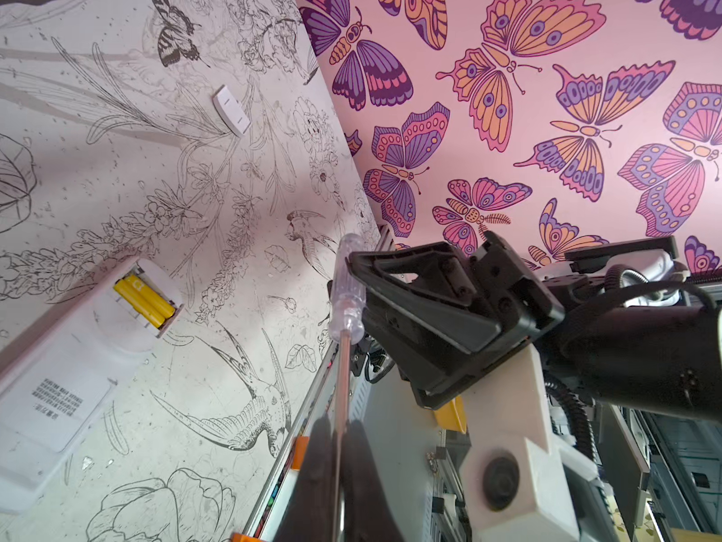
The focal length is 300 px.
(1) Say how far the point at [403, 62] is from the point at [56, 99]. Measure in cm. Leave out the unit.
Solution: 58.7
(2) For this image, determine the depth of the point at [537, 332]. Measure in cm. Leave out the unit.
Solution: 16.4
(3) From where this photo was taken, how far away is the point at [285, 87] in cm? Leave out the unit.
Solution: 47.8
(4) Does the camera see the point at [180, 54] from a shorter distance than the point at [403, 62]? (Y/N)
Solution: Y
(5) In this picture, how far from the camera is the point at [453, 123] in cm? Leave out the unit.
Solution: 64.9
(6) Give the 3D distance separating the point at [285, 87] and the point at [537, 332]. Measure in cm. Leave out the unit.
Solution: 48.7
